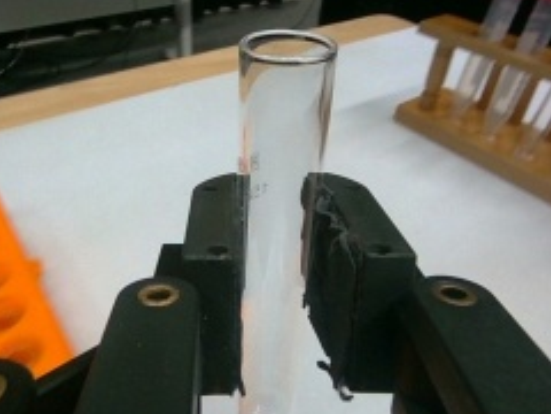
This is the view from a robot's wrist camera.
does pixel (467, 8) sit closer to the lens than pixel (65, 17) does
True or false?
True.
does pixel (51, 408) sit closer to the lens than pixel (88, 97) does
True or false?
True.
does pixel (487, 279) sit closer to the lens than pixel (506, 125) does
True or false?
True.
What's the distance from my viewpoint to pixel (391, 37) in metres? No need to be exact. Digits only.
0.60
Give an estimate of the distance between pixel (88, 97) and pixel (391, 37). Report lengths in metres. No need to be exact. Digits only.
0.35
